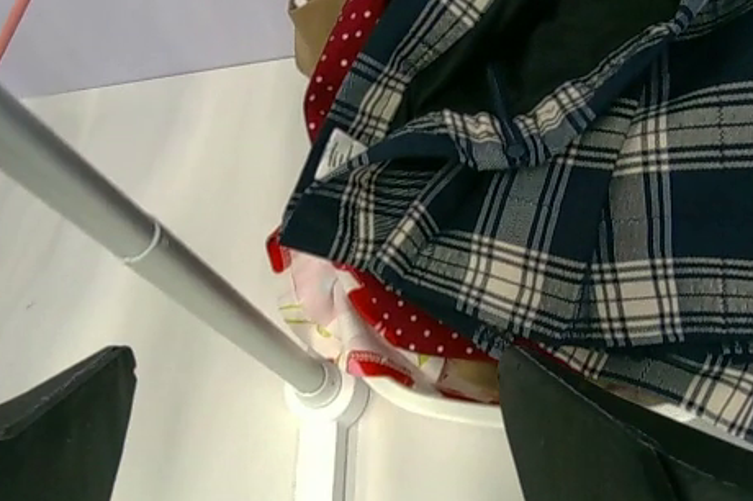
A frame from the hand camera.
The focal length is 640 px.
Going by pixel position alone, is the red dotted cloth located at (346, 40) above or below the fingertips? above
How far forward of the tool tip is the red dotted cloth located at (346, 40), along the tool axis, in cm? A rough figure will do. 25
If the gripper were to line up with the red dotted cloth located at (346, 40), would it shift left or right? right
